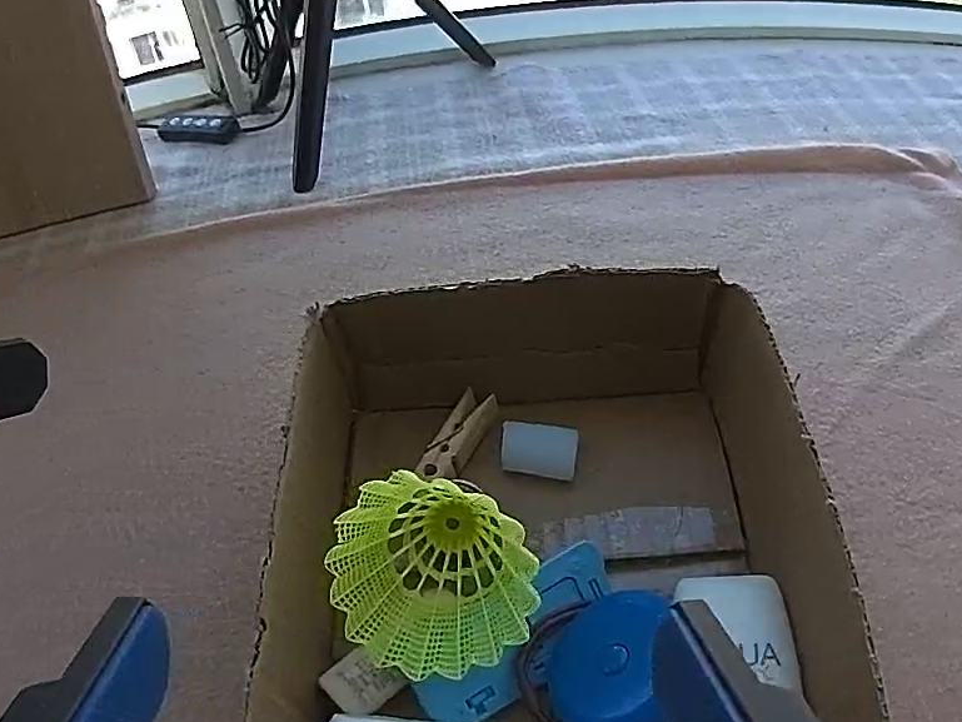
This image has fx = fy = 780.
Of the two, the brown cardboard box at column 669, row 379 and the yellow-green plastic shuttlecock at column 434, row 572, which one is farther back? It's the brown cardboard box.
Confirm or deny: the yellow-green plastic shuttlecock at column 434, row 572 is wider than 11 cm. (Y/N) N
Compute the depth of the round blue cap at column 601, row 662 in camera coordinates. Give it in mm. Roughly 222 mm from the viewpoint.
